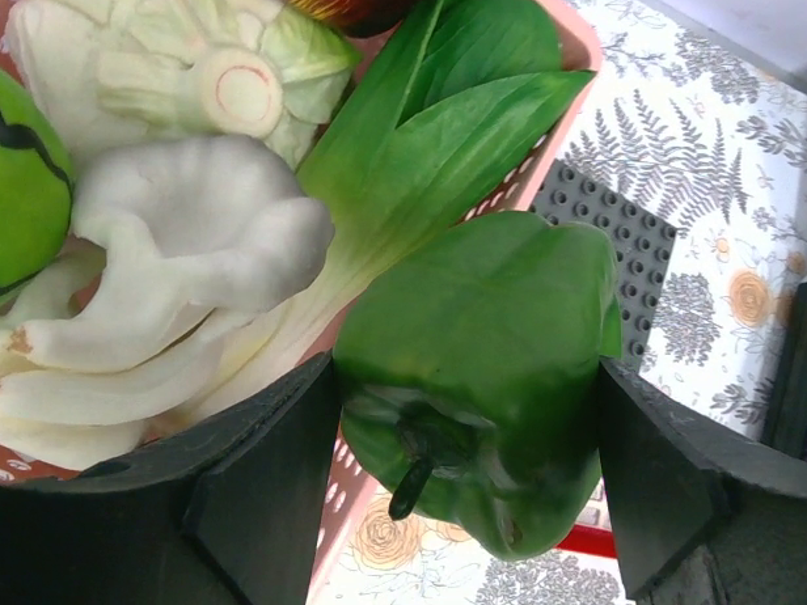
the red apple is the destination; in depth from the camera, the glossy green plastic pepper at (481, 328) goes farther
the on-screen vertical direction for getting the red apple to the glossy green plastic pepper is down
